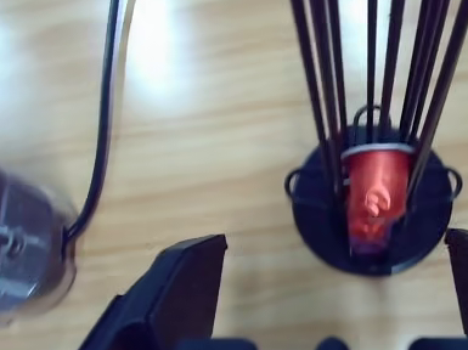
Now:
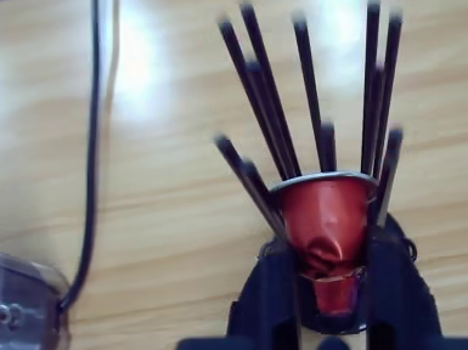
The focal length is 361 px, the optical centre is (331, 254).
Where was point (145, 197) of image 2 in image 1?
[161, 124]
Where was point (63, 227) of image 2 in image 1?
[76, 153]
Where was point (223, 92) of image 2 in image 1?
[249, 16]
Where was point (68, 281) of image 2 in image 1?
[77, 209]
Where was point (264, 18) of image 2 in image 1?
out of view
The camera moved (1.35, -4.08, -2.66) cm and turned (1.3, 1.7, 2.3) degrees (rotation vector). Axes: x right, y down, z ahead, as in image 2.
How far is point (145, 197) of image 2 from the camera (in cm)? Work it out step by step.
In image 1: (161, 124)
Lens distortion: small
With the camera's turn undone = (161, 124) rotated by (-1.3, -1.7, -2.3) degrees = (144, 139)
Disparity in y = 139 - 197 = -58 px
Pixels from centre = 139 - 254 = -115 px
Depth = (focal length * move down - pixels from centre * move ahead) / disparity = (361 * (-4.08) - (-115) * (-2.66)) / (-58) = (-1472.88 - 305.9) / (-58) = -1778.78 / (-58) = 30.7 cm
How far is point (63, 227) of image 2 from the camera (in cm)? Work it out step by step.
In image 1: (76, 153)
Lens distortion: small
With the camera's turn undone = (76, 153) rotated by (-1.3, -1.7, -2.3) degrees = (57, 170)
Disparity in y = 170 - 227 = -57 px
Pixels from centre = 170 - 254 = -84 px
Depth = (focal length * move down - pixels from centre * move ahead) / disparity = (361 * (-4.08) - (-84) * (-2.66)) / (-57) = (-1472.88 - 223.44) / (-57) = -1696.32 / (-57) = 29.8 cm
